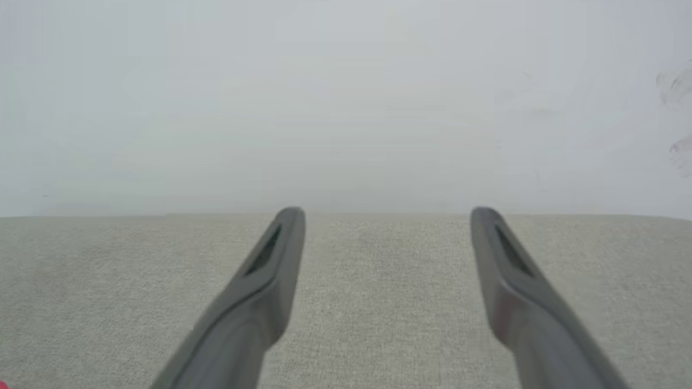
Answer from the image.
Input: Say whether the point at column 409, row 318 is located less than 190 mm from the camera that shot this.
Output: No
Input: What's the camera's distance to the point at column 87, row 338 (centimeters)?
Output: 35.1 cm
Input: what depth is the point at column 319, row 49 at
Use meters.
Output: 0.614 m
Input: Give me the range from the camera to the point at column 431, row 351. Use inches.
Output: 11.6 in
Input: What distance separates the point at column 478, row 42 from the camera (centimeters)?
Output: 56.0 cm
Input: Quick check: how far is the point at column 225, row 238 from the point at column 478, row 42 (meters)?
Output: 0.418 m
